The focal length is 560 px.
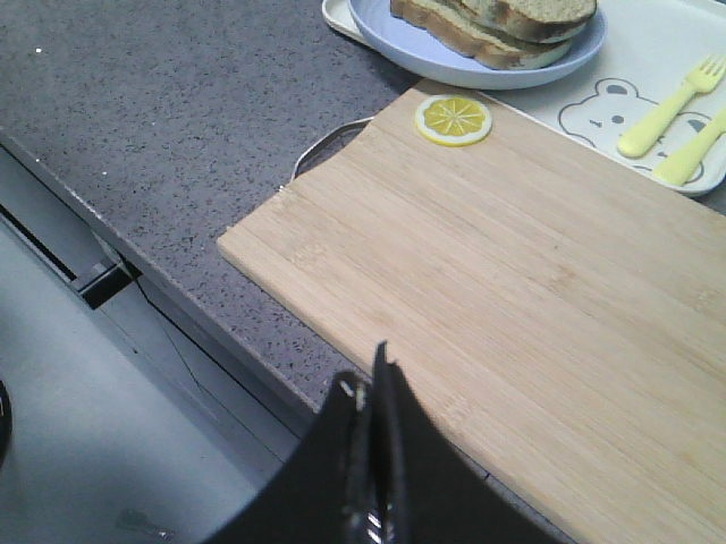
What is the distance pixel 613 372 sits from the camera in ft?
1.02

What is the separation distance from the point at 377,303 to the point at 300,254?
61mm

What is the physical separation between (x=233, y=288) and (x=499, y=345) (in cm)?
17.0

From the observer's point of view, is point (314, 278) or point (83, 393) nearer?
point (314, 278)

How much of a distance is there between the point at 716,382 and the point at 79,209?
432 mm

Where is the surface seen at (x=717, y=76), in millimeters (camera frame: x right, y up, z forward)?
(303, 155, 477)

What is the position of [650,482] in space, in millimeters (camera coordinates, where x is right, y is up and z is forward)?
(143, -110, 277)

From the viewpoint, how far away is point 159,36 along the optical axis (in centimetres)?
52.3

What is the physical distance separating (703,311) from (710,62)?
0.28 metres

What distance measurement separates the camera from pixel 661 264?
1.158ft

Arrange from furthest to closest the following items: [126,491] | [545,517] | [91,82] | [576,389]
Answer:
[126,491] > [91,82] > [576,389] > [545,517]

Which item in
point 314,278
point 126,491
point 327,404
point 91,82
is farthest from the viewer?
point 126,491

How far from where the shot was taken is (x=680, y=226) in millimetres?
371

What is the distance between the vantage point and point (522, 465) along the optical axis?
0.925 feet

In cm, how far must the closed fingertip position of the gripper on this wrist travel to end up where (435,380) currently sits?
19.9

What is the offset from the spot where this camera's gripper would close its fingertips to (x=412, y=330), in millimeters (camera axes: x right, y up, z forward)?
(28, -10, 210)

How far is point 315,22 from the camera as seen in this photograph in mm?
539

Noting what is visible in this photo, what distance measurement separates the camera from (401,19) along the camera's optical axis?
0.51 meters

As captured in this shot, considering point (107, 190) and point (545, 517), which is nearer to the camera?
point (545, 517)

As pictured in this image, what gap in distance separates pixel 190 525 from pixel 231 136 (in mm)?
860

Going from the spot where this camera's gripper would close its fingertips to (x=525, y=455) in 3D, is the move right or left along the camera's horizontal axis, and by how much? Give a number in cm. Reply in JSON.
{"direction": "right", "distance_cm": 8.1}

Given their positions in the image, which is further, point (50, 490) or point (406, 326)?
point (50, 490)

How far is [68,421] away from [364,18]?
1.04 meters

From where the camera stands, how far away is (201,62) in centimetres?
50.0

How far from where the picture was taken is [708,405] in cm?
29.9

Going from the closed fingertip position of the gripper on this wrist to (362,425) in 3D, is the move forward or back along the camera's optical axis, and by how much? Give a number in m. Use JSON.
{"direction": "back", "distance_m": 0.027}

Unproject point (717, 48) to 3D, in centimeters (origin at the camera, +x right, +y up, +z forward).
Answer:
(32.5, 19.1, 51.0)
